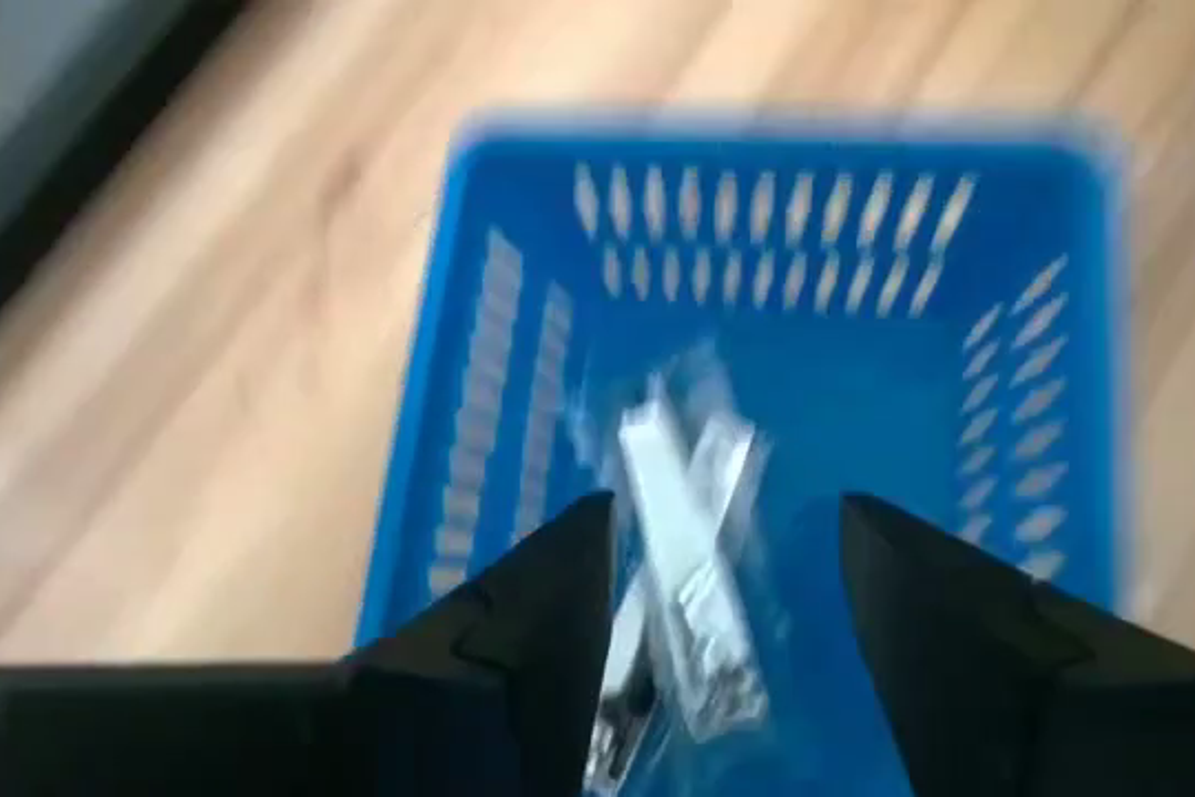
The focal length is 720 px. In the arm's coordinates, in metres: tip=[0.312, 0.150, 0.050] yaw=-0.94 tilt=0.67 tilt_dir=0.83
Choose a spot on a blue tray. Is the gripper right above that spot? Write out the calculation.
Blue tray: at (507, 399)
Where the gripper would land: (751, 562)
Gap right in the image ~ -0.046 m
Gap up in the image ~ 0.030 m
Image right, in the arm's axes = (cos(yaw), sin(yaw)) = (cos(-0.94), sin(-0.94)) = (0.590, -0.808)
Image up, in the arm's axes = (-sin(yaw), cos(yaw)) = (0.808, 0.590)
Move = gap right * image right + gap up * image up = -0.046 * (0.590, -0.808) + 0.030 * (0.808, 0.590) = (-0.003, 0.055) m
New position = tip + move = (0.312, 0.150) + (-0.003, 0.055) = (0.309, 0.205) m
Distance to move = sqrt((-0.003)**2 + 0.055**2) = 0.055 m
Lined up (within 0.02 m)? 0.055 >= 0.02, so no
